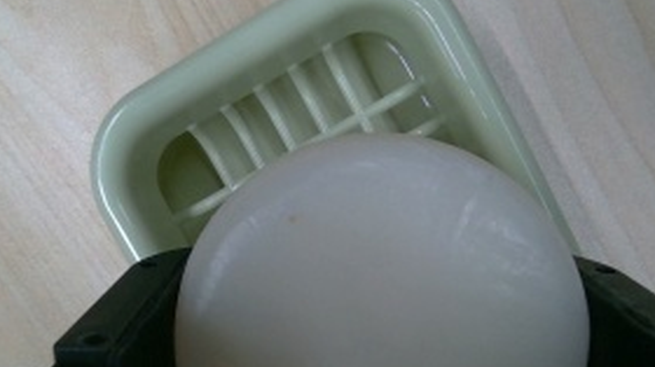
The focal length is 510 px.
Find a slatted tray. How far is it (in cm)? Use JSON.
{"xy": [129, 127], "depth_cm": 10.6}
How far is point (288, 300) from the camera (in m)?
0.073
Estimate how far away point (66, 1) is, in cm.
13.3
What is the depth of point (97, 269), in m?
0.144
